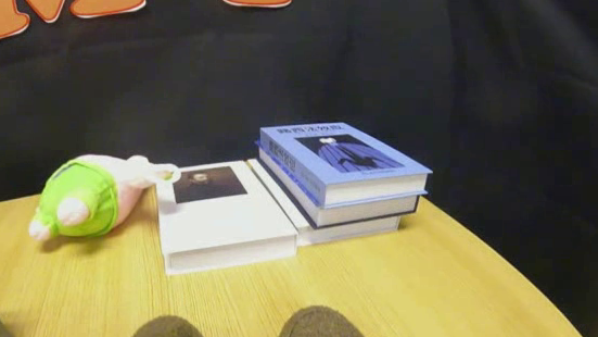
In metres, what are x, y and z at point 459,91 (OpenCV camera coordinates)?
(0.459, -0.259, 0.899)

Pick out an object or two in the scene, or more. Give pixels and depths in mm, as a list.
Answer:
- white book (227,219): 422 mm

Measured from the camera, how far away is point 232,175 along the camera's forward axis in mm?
567

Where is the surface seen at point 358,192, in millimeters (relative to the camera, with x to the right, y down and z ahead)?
(70, 30, 414)

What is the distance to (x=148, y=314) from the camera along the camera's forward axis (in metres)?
0.290

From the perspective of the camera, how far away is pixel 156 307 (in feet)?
0.992

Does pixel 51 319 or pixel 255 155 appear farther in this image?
pixel 255 155

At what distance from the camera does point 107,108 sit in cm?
64.2

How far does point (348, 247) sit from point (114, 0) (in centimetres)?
65.7

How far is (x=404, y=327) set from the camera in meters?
0.304

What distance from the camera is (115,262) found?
0.370 meters

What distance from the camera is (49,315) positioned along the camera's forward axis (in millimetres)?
263

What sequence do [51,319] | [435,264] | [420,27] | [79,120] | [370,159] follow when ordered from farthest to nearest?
1. [420,27]
2. [79,120]
3. [370,159]
4. [435,264]
5. [51,319]

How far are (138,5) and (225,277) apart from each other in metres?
0.610

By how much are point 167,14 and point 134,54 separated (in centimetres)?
11.9

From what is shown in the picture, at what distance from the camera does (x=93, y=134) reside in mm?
646

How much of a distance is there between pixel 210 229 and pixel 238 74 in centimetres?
45.6

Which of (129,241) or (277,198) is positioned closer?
(129,241)
